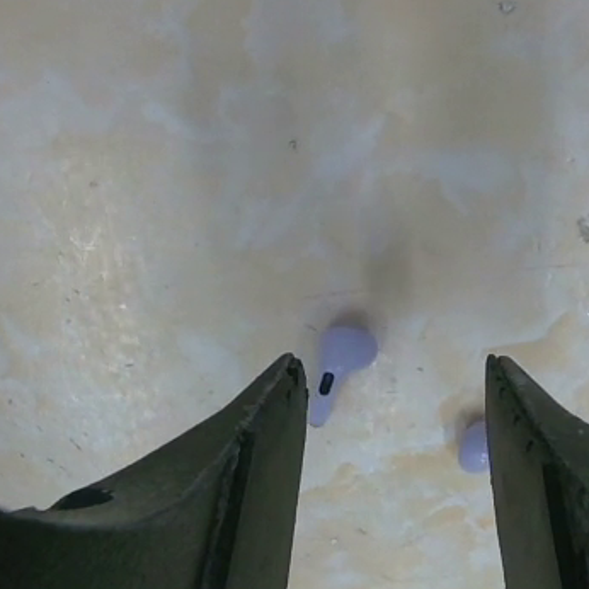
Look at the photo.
How much approach distance remains between the fingertips and the greyish-purple earbud at (x=348, y=348)? I need it in meters.
Answer:
0.025m.
Is the greyish-purple earbud at (x=348, y=348) left or right of the gripper, and by how much? I need it in meters.
Answer:
Left 0.014m.
